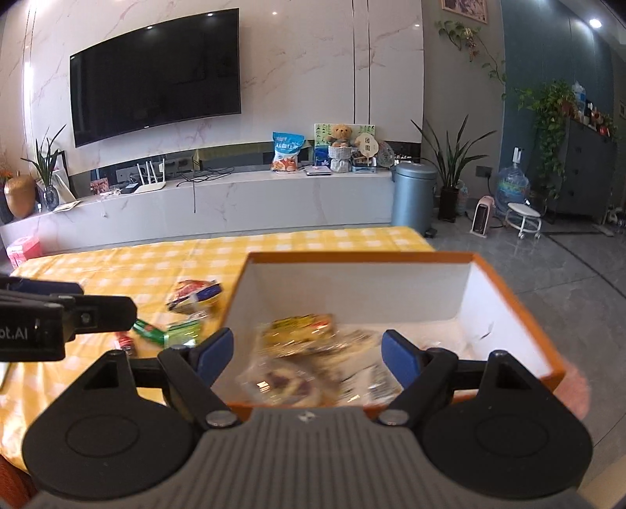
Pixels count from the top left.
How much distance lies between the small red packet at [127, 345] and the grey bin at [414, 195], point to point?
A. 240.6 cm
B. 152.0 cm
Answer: B.
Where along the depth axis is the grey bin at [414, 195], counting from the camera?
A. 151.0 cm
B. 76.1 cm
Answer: A.
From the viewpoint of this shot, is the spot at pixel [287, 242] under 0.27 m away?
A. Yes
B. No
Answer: B.
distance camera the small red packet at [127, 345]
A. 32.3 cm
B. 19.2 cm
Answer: A.
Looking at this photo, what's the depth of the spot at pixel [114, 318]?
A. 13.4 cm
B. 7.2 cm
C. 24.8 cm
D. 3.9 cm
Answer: A.
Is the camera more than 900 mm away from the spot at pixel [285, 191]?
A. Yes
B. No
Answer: A.
